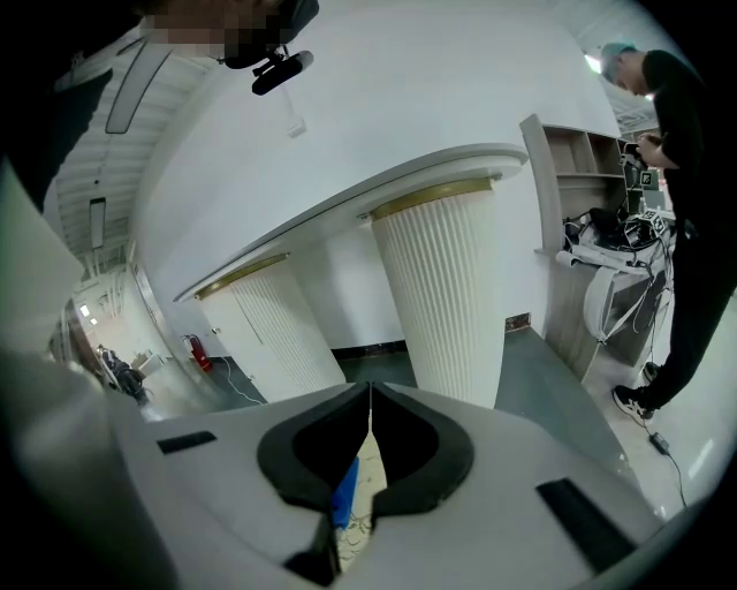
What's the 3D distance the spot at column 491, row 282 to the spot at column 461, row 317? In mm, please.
The distance is about 87 millimeters.
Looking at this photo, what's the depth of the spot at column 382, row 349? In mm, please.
It's about 1004 millimeters away.
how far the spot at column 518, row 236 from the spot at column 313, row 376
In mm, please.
About 1089 millimeters.
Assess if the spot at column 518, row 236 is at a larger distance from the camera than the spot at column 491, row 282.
Yep.
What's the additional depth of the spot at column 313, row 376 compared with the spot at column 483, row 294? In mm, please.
About 363 millimeters further away.
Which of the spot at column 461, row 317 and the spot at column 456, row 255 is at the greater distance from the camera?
It would be the spot at column 461, row 317.
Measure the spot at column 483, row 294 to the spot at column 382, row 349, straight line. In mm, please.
Roughly 794 millimeters.
